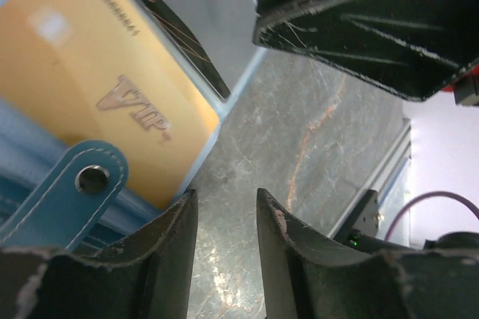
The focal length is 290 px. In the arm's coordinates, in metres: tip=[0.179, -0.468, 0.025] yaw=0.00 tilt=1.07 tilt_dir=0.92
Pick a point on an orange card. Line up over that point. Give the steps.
Orange card: pixel (76, 73)
Where the gripper would land: (205, 192)
Error right in the picture ≈ -0.069 m
Error up in the picture ≈ 0.054 m
Picture right, in the arm's axes = (cos(yaw), sin(yaw)) = (cos(0.00), sin(0.00)) = (1.000, 0.000)
Picture up, in the arm's axes = (-sin(yaw), cos(yaw)) = (0.000, 1.000)
Move = error right · picture right + error up · picture up = -0.069 · (1.000, 0.000) + 0.054 · (0.000, 1.000) = (-0.069, 0.054) m
Target = tip + move = (0.179, -0.468) + (-0.069, 0.054) = (0.110, -0.414) m
Distance to move = √((-0.069)² + 0.054²) = 0.088 m
Lined up to begin with (within 0.02 m)? 0.088 ≥ 0.02, so no
